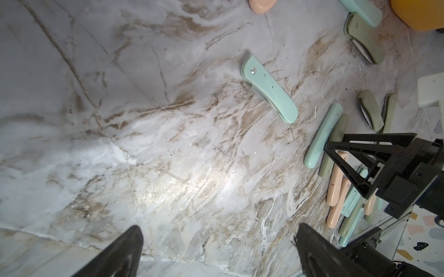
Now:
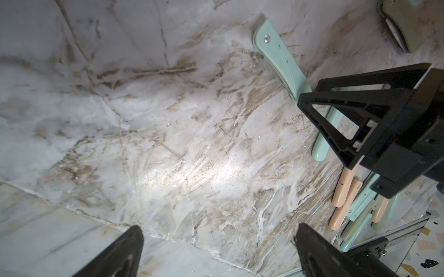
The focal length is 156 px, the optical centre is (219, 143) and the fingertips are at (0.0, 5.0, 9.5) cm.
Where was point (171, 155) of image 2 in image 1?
[177, 181]
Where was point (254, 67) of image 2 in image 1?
[245, 93]
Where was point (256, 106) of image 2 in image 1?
[250, 126]
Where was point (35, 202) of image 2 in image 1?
[48, 244]
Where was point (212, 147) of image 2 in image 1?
[213, 168]
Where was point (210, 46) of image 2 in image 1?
[205, 81]
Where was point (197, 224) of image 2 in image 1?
[205, 242]
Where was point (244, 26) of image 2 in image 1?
[233, 60]
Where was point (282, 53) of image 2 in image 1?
[267, 80]
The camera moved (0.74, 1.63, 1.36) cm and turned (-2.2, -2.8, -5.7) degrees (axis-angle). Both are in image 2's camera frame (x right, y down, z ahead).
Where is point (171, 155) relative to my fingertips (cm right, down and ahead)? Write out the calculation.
In image 1: (177, 181)
Lens distortion: small, but non-square pixels can throw off triangulation
Depth ≈ 15.8 cm
Right of the camera = (x − centre x) × depth / focal length = (171 − 219) × 15.8 / 156 = -4.9 cm
Down from the camera = (y − centre y) × depth / focal length = (155 − 143) × 15.8 / 156 = 1.2 cm
Offset = (right, down, depth) − fingertips = (-4.9, 1.2, 15.8) − (0.0, 5.0, 9.5) = (-4.9, -3.8, 6.3) cm
If I closed now, would that point be between the fingertips? no
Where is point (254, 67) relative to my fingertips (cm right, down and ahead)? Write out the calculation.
In image 1: (245, 93)
Lens distortion: small
With the camera's turn undone = (245, 93) rotated by (2.2, 2.8, 5.7) degrees = (259, 89)
Shift in y = 89 − 67 = 22 px
Pixels from centre = 89 − 143 = -54 px
Depth = (focal length × move down − pixels from centre × move ahead) / shift = (156 × 1.63 − (-54) × 1.36) / 22 = (254.28 − (-73.44)) / 22 = 327.72 / 22 = 14.9 cm
Right of the camera ≈ 3.4 cm
Down from the camera ≈ -6.9 cm
Offset = (right, down, depth) − fingertips = (3.4, -6.9, 14.9) − (0.0, 5.0, 9.5) = (3.4, -11.9, 5.4) cm
If I closed now, would that point be between the fingertips? no
